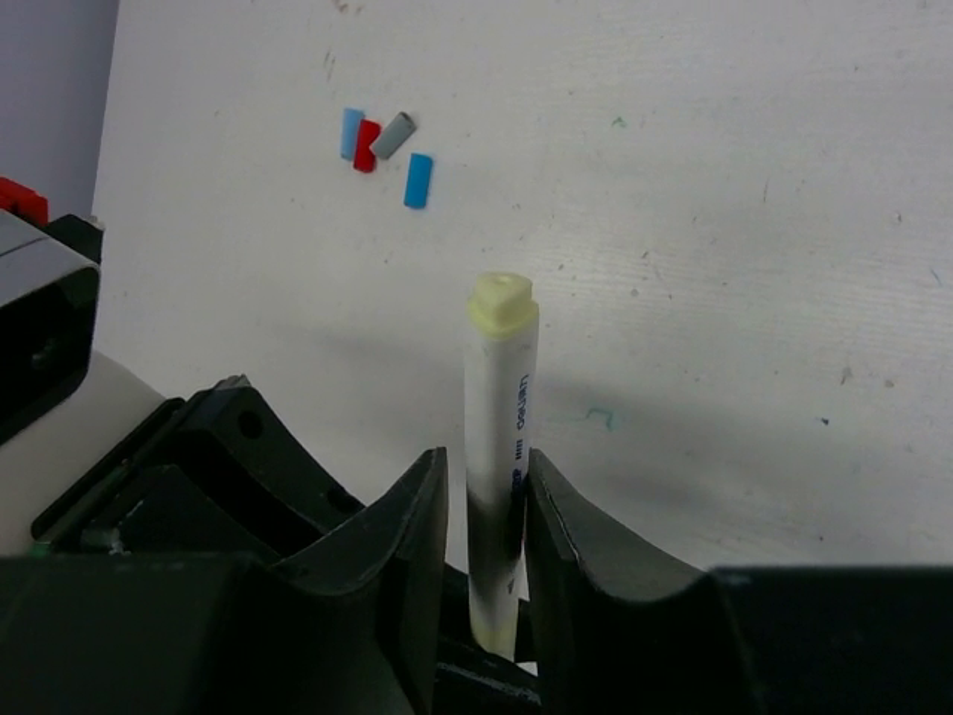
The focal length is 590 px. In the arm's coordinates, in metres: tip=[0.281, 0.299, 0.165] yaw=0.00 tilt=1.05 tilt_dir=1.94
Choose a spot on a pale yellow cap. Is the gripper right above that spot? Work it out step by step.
Pale yellow cap: pixel (501, 306)
Where the gripper would land: (656, 421)
Offset right in the image ≈ 0.027 m (measured in the arm's xy plane; from this camera angle, the point appears left of the landing spot)
Offset up in the image ≈ 0.026 m
Image right, in the arm's axes = (cos(yaw), sin(yaw)) = (cos(0.00), sin(0.00)) = (1.000, 0.000)
Image up, in the arm's axes = (-sin(yaw), cos(yaw)) = (0.000, 1.000)
Move = offset right × image right + offset up × image up = 0.027 × (1.000, 0.000) + 0.026 × (0.000, 1.000) = (0.027, 0.026) m
Target = tip + move = (0.281, 0.299) + (0.027, 0.026) = (0.308, 0.325) m
Distance to move = √(0.027² + 0.026²) = 0.037 m
Lined up (within 0.02 m)? 0.037 ≥ 0.02, so no
